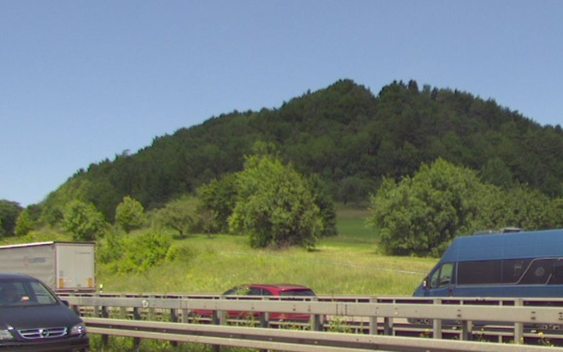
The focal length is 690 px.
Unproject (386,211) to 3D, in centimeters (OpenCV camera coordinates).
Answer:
(1150, 368, 7465)

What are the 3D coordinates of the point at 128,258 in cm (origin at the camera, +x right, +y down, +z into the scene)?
(-1417, 766, 6758)

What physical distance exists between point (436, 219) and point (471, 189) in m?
10.8

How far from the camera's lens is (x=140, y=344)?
13.1 meters

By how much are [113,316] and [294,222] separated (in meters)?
62.7

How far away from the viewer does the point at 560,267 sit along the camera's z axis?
16796 mm

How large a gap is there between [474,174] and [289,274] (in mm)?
38309

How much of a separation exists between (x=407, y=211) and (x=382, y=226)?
144 inches

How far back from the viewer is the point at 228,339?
10930 mm

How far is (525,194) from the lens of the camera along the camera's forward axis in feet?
222

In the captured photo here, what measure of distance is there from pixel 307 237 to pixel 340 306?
7117cm

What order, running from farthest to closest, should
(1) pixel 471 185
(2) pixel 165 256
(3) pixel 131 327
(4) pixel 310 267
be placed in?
(1) pixel 471 185 > (2) pixel 165 256 > (4) pixel 310 267 > (3) pixel 131 327

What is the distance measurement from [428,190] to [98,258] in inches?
1463

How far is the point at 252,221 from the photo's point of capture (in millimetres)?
80126

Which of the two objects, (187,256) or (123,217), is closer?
(187,256)

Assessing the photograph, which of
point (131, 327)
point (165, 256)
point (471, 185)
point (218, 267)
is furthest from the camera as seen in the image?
point (471, 185)

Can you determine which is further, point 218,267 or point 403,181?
point 403,181

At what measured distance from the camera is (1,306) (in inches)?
481

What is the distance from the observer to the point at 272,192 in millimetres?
79786

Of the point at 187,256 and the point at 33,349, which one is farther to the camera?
the point at 187,256

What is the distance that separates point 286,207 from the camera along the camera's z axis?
79308 millimetres

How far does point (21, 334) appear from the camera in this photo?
11.3 meters

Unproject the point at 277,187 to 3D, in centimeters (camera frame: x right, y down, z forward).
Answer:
(-30, 129, 7964)
